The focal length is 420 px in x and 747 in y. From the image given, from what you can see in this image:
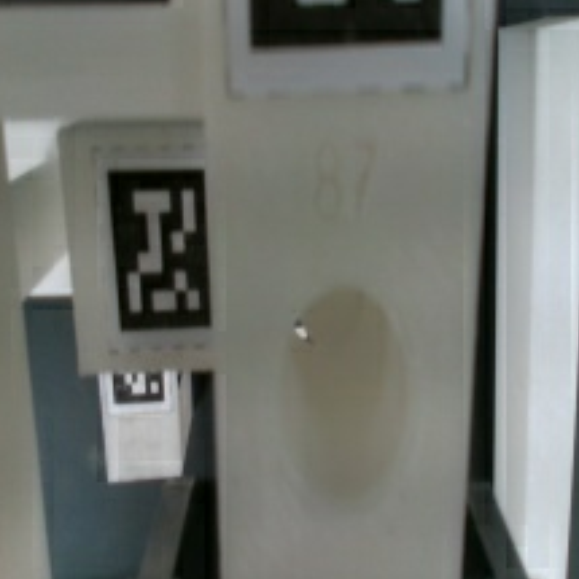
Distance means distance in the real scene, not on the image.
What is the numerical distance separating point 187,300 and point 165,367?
1.0 cm

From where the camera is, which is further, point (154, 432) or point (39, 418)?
point (39, 418)

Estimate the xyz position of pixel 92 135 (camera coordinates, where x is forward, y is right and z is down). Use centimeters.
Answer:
(8.6, -3.9, -1.7)

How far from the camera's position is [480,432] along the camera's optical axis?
0.692 ft

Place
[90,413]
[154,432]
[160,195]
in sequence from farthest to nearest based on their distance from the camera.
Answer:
1. [90,413]
2. [154,432]
3. [160,195]

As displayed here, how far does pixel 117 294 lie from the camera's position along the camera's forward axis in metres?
0.092

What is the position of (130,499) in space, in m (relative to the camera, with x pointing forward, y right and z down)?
(0.217, -0.080, 0.060)

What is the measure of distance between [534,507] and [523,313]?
0.162 feet

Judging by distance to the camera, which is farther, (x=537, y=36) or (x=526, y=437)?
(x=526, y=437)

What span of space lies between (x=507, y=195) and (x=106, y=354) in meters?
0.162

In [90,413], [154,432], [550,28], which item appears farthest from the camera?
[90,413]

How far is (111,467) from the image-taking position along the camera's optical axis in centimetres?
17.7

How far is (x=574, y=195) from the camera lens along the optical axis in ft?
0.525

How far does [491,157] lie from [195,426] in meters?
0.153

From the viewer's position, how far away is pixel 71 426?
20.9cm

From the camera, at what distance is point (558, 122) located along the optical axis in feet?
0.509

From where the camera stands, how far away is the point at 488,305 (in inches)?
7.83

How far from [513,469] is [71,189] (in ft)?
0.626

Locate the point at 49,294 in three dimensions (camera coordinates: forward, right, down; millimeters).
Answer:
(197, -110, 1)

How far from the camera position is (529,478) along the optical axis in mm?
182

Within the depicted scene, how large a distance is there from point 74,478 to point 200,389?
0.070 meters

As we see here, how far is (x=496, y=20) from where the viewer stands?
0.576ft

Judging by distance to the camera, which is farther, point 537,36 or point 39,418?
point 39,418
